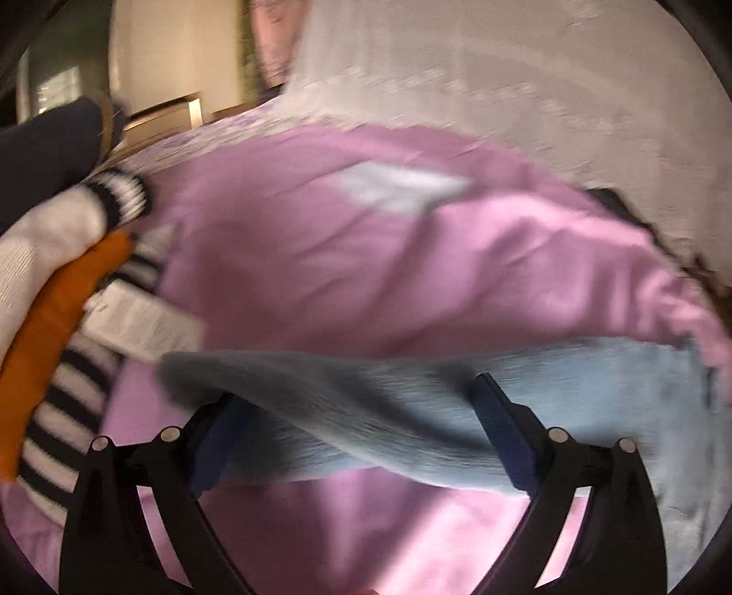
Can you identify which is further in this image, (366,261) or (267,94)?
(267,94)

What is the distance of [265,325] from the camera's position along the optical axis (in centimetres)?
16.7

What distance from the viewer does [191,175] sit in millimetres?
334

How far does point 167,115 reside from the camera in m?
0.77

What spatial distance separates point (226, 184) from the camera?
30.4 cm

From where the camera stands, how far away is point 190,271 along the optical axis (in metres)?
0.19

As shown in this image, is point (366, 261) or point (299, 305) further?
point (366, 261)

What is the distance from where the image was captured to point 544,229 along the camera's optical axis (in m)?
0.27

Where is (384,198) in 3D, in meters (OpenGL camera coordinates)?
(0.022, 0.107, -0.276)

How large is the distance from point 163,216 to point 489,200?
36.1cm

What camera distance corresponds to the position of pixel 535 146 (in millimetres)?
437

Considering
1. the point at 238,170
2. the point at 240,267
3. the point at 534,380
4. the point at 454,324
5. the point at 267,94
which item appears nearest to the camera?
the point at 534,380

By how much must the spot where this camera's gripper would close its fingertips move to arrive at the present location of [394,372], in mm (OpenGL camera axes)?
(13, 5, 12)

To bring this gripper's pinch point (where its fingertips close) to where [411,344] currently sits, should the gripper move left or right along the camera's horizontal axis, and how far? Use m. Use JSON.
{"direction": "right", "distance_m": 0.029}

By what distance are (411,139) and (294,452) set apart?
1.638 feet

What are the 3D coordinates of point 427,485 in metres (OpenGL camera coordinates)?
(0.030, -0.087, -0.111)

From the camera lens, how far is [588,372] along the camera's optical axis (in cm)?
13.5

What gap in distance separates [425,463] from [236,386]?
8.2 cm

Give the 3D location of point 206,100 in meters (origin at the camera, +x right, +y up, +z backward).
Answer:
(-0.745, 0.957, -0.918)

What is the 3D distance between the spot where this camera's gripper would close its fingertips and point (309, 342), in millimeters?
45

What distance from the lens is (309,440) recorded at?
0.358ft

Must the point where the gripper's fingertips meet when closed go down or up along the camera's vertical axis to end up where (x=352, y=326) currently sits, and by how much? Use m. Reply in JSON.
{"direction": "up", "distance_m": 0.020}

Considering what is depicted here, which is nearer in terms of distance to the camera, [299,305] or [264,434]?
[264,434]

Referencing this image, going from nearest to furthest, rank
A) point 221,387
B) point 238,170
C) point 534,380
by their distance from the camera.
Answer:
point 221,387 → point 534,380 → point 238,170

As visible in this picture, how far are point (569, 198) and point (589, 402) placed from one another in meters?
0.34

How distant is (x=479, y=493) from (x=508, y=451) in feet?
0.18

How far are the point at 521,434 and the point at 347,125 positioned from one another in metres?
0.62
